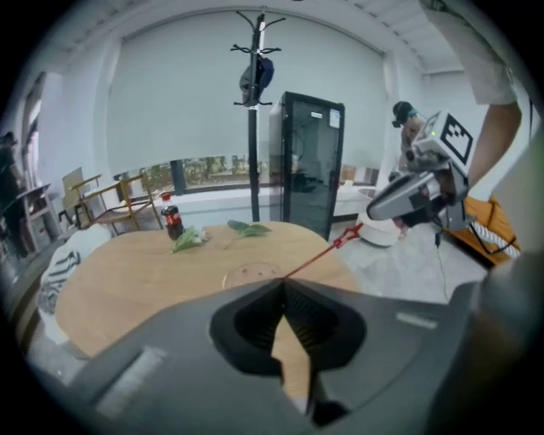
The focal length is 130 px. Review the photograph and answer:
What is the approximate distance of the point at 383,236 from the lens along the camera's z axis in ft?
2.976

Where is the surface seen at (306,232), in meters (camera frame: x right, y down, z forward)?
(0.101, 0.063, 0.439)

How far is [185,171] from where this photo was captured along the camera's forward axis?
1.104m

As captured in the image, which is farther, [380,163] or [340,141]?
[380,163]

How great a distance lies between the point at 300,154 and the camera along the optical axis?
0.630 m

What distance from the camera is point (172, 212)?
0.337 metres

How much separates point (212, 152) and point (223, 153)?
0.098 metres

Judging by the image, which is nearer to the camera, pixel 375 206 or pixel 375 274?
pixel 375 206

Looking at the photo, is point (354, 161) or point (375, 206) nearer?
point (375, 206)

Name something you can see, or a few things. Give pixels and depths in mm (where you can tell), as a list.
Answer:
- black glass cabinet (310, 161)
- cola bottle (172, 223): 342 mm
- cup (252, 276): 272 mm
- coat stand (253, 110): 552 mm

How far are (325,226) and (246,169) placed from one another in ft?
3.056

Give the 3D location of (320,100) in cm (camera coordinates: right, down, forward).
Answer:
(22.8, -60.1, 52.5)

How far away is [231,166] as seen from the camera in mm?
1220

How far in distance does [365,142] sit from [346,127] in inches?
14.01

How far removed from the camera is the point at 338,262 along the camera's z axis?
1.016 ft

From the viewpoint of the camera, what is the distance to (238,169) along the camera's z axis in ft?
4.088

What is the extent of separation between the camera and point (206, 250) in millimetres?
342

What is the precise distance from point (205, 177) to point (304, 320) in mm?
1438
